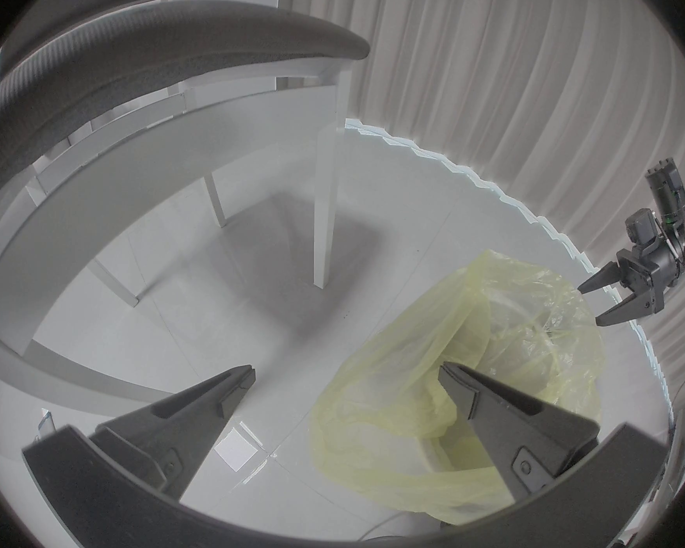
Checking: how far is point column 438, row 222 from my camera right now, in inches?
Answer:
26.7
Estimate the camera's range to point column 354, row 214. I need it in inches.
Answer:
25.2
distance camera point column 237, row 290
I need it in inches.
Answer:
17.3
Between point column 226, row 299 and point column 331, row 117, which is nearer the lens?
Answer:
point column 331, row 117
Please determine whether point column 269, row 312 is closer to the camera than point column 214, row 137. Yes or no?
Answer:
No
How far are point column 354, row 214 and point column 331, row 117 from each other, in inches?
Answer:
18.4
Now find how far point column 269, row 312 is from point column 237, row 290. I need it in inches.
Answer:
3.9
